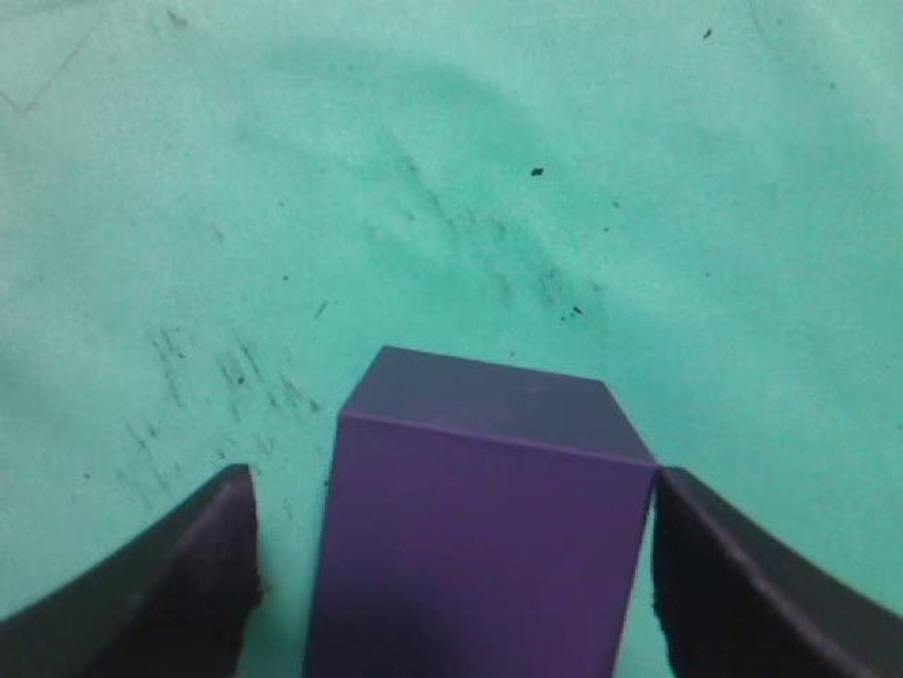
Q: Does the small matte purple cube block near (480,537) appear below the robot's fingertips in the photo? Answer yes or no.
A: yes
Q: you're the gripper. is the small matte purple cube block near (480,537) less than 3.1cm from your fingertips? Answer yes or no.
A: yes
